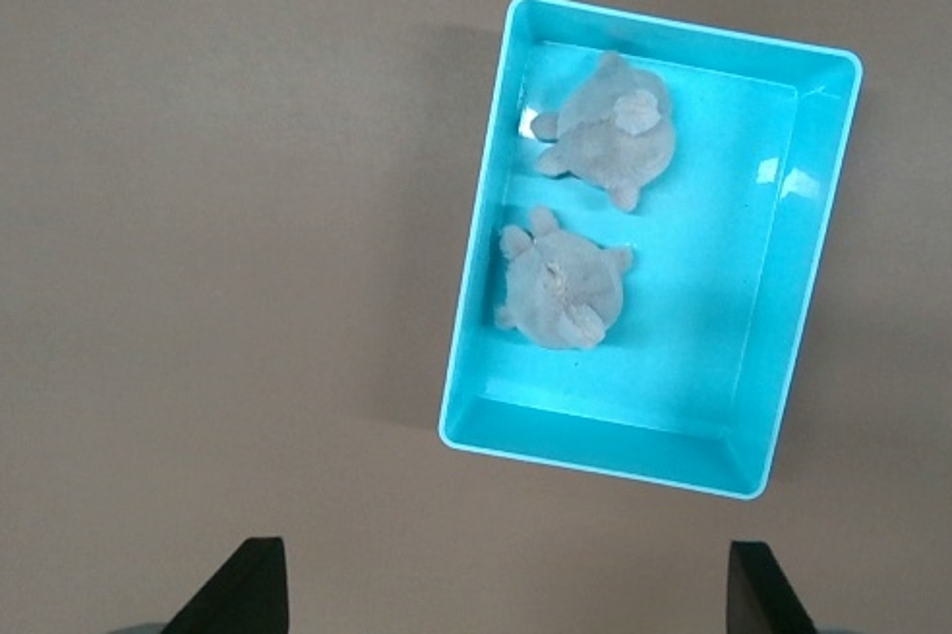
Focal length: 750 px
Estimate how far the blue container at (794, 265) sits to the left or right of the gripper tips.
0.187 m right
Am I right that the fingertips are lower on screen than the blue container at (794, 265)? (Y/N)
Y
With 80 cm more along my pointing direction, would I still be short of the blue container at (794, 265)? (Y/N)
N
